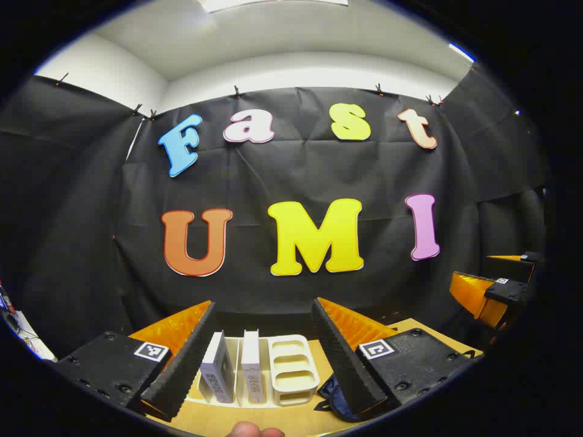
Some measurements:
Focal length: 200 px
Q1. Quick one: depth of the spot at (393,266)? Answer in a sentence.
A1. Relative to the camera, the spot at (393,266) sits at a depth of 24.7 in.

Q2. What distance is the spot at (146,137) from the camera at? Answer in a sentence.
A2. Judging by eye, the spot at (146,137) is 24.9 in from the camera.

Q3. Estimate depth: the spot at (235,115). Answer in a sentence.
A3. The distance between the lens and the spot at (235,115) is 26.6 in.

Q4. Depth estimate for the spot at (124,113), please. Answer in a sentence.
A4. From the lens, the spot at (124,113) is about 20.2 in away.

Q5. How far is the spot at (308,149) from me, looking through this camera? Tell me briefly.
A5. The depth of the spot at (308,149) is 25.5 in.

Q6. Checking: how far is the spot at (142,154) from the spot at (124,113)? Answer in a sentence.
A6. Measured point to point, the spot at (142,154) and the spot at (124,113) are 11.8 in apart.

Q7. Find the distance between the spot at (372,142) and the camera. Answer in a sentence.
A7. The spot at (372,142) lies at roughly 26.2 in from the camera.

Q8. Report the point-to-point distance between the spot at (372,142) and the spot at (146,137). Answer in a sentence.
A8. A string stretched from the spot at (372,142) to the spot at (146,137) would measure 39.0 in.

